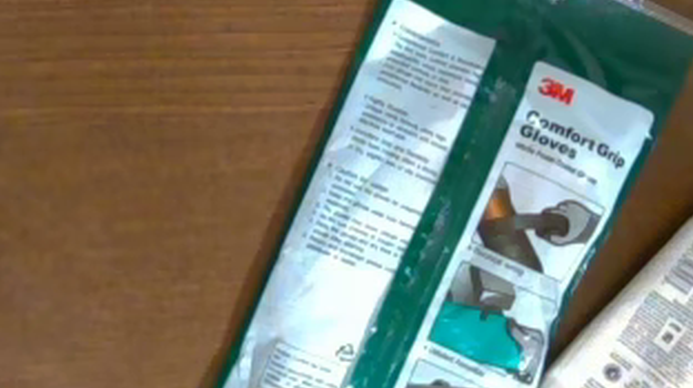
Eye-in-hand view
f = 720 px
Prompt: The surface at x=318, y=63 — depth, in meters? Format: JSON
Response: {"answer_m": 0.322}

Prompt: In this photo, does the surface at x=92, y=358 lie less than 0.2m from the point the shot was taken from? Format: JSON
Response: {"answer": false}

